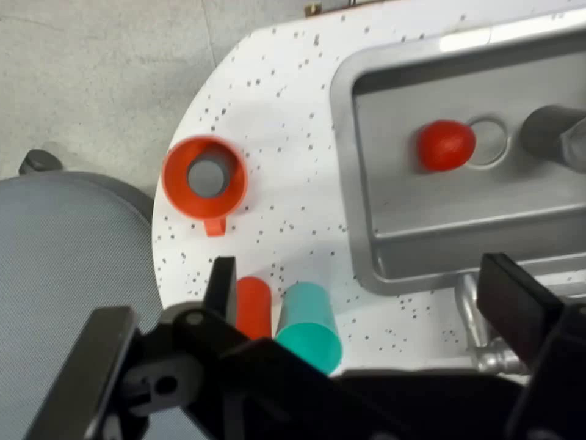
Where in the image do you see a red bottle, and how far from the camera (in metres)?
(253, 305), 0.323 metres

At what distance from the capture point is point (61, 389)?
0.087 m

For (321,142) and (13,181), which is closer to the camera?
(321,142)

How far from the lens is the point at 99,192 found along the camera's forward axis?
1.485 feet

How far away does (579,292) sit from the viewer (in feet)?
1.060

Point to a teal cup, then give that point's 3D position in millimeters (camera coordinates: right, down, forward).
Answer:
(309, 308), at (11, 61, 311)

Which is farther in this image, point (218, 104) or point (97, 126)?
point (97, 126)

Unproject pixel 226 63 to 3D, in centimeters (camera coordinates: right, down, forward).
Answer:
(-4.5, -10.6, 30.2)

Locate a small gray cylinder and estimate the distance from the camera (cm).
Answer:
(207,177), 27.7 cm

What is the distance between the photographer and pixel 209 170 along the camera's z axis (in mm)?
275

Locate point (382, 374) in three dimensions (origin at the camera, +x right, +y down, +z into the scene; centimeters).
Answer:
(1.9, 3.3, 9.8)

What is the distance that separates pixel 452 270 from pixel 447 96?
0.454 ft

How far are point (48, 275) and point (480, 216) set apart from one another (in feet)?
1.435

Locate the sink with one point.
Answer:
(348, 153)

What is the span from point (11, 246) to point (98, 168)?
44.1 centimetres

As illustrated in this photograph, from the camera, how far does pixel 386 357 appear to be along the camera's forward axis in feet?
1.196

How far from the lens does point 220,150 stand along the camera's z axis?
283 mm

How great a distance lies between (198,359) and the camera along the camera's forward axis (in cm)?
10.4

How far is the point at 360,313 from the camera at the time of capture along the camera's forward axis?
354 mm

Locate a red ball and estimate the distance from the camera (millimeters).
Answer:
(446, 146), 343 millimeters

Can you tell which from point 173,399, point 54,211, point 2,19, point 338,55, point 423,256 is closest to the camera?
point 173,399

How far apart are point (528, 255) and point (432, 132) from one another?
11.7 cm
